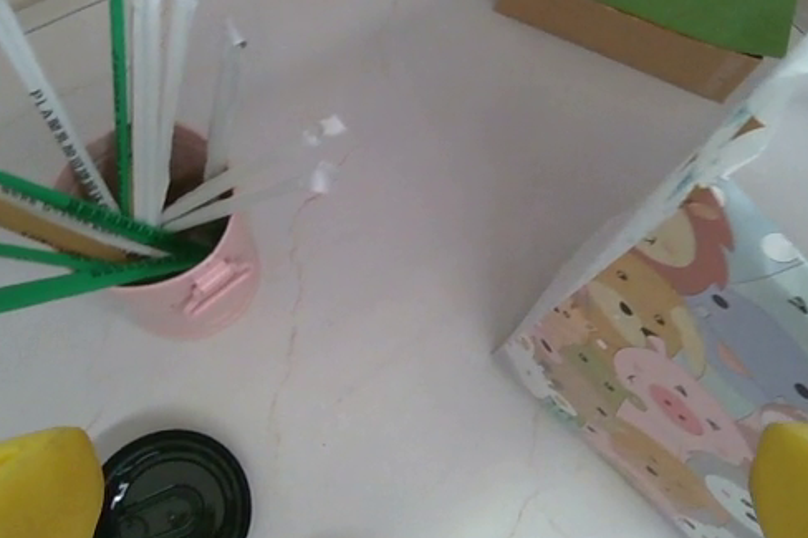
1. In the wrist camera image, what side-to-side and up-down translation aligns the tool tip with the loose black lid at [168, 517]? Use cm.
Left 14.2 centimetres / down 23.9 centimetres.
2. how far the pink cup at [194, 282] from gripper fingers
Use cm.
25.6 centimetres.
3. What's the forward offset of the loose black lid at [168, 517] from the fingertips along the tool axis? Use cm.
18.6 centimetres.
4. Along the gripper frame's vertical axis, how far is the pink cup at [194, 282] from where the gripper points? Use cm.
Down 9.8 centimetres.
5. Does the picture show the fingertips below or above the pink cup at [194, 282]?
Below.
